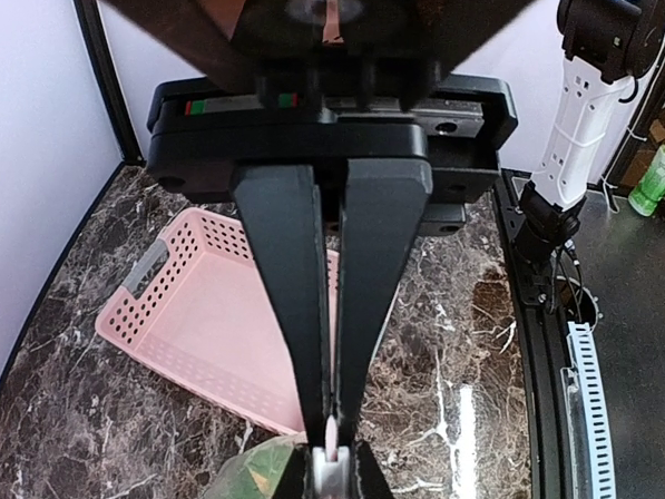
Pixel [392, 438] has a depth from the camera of 38.2 cm.
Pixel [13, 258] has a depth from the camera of 44.0 cm.
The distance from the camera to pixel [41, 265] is 50.5 cm.
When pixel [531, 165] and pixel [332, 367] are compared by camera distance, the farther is pixel [531, 165].
